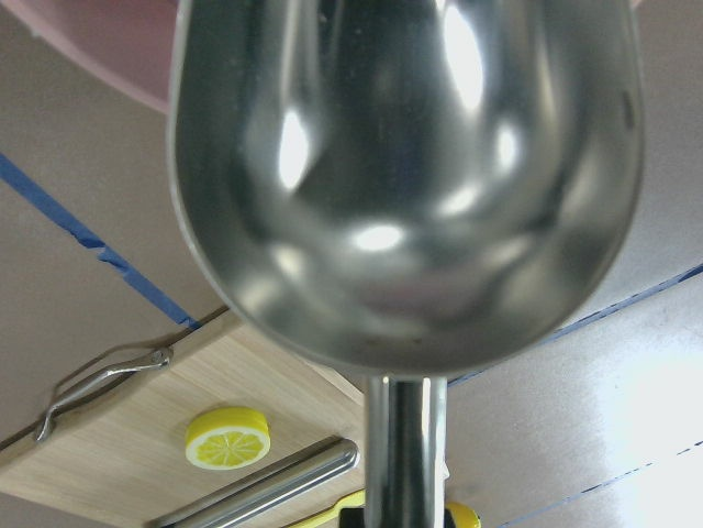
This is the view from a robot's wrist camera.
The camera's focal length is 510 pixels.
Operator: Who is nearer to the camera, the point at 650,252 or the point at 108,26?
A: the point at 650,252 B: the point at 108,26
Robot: B: the point at 108,26
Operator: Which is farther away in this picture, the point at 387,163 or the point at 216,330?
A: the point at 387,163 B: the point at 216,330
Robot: B: the point at 216,330
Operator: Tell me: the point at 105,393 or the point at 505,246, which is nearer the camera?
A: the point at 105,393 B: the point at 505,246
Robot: B: the point at 505,246
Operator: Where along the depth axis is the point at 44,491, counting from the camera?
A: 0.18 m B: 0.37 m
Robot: B: 0.37 m
